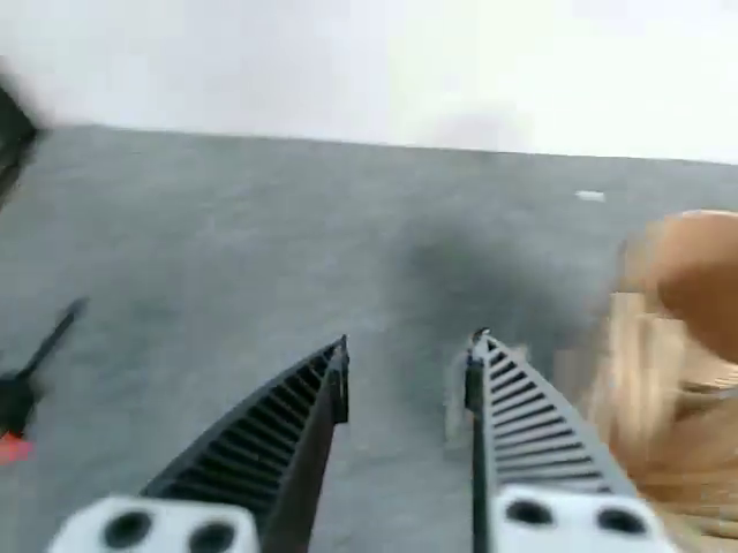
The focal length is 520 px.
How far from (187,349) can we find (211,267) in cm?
7.9

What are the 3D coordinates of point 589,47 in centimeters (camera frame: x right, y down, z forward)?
(16.5, -17.0, 39.0)

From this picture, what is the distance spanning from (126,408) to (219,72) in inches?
11.53

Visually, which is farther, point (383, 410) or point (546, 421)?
point (383, 410)

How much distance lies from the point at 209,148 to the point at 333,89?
0.164 m

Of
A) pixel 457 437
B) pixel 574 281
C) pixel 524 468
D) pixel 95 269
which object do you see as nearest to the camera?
pixel 524 468

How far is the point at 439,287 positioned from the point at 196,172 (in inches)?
10.85

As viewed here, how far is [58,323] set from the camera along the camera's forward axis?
17.58 inches

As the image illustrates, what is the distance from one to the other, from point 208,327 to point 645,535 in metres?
0.400

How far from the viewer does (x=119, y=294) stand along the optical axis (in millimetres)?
458

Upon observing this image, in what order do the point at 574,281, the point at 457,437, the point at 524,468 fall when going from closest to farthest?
the point at 524,468
the point at 457,437
the point at 574,281

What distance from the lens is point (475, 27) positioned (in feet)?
1.280

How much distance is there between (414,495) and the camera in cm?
35.2

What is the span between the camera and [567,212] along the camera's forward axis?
463 millimetres

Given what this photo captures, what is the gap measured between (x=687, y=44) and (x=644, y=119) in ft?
0.232

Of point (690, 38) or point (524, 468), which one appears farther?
point (690, 38)

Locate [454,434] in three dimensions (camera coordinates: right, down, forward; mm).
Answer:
(61, 113, 370)

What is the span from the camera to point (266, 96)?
47.6 centimetres

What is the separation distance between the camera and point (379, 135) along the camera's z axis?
495 mm

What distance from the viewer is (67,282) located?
46.8 cm

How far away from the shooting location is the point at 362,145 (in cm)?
52.7

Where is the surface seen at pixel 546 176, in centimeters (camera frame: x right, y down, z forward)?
(16.5, -9.3, 48.6)

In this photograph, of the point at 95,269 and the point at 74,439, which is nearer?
the point at 74,439
